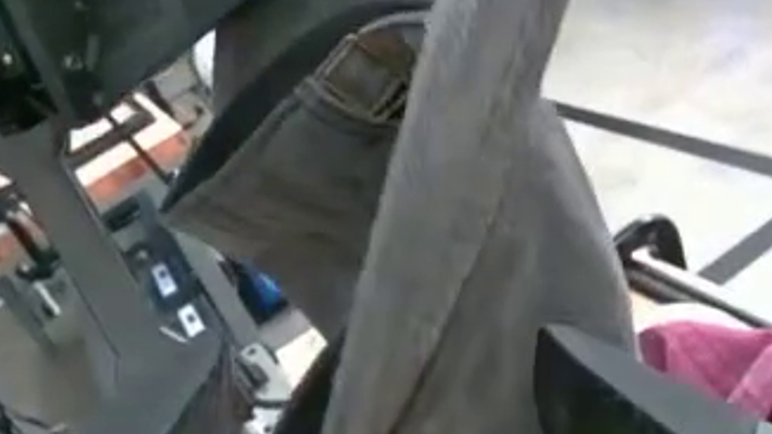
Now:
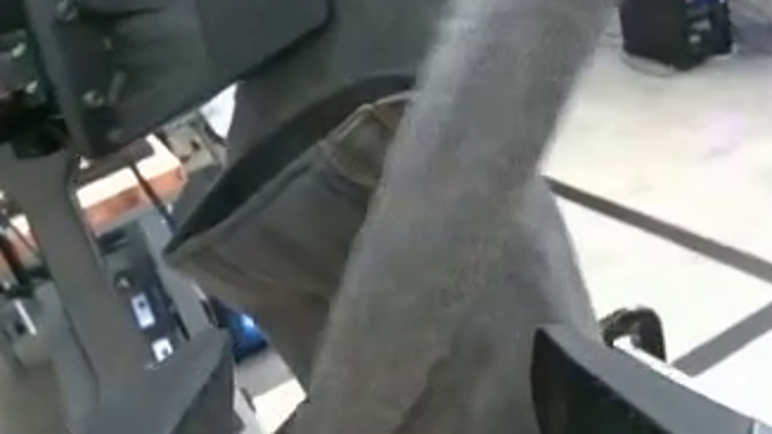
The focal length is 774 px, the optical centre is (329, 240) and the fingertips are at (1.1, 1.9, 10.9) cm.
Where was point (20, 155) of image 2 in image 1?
[5, 129]
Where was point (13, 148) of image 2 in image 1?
out of view
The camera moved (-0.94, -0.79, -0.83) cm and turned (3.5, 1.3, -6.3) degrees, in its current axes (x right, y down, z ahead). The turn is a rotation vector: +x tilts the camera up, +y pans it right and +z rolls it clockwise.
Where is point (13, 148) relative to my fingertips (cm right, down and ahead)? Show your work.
Same point in image 1: out of view, so can't triangulate
Depth by eye: about 23.7 cm
Right of the camera = (x - centre x) * depth / focal length = (13 - 329) * 23.7 / 774 = -9.7 cm
Down from the camera = (y - centre y) * depth / focal length = (148 - 240) * 23.7 / 774 = -2.8 cm
From the fingertips = (right, down, depth) - fingertips = (-9.7, -2.8, 23.7) - (1.1, 1.9, 10.9) = (-10.8, -4.7, 12.8) cm
Would closing now pinch that exact spot? no
